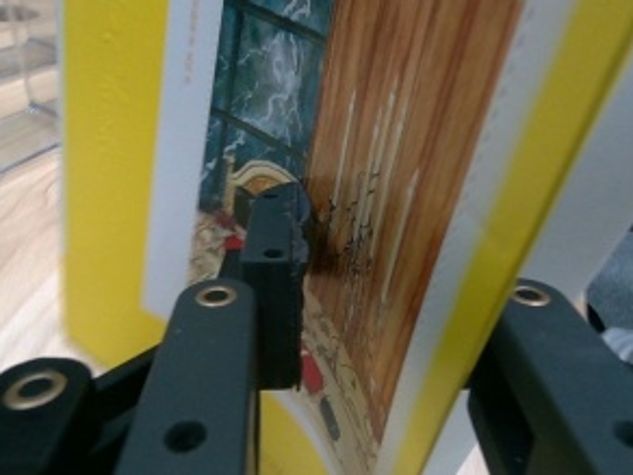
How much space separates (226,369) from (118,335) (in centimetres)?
12.4

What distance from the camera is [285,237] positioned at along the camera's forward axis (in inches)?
3.64

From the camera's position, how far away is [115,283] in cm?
16.0

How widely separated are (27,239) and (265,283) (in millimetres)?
187

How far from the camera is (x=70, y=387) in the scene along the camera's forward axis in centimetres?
6.0

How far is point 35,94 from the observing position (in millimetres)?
302

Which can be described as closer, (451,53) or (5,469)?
(5,469)

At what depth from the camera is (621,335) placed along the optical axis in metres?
0.337

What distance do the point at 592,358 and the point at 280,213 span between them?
6.3 centimetres

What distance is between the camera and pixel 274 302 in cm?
8.6

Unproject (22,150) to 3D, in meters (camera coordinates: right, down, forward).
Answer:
(-0.171, -0.050, 0.271)

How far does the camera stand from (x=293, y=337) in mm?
89

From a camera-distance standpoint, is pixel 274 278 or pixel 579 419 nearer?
pixel 579 419

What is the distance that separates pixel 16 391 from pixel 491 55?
0.080m

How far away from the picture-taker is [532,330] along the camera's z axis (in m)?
0.069

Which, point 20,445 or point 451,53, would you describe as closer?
point 20,445

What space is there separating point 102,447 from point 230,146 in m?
0.087

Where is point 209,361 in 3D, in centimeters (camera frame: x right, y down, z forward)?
(-1.4, 1.7, 6.3)

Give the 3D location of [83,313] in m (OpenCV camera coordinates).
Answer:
(-0.087, 0.028, 0.174)

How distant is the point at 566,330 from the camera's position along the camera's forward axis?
69mm

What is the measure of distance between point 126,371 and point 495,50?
0.245ft
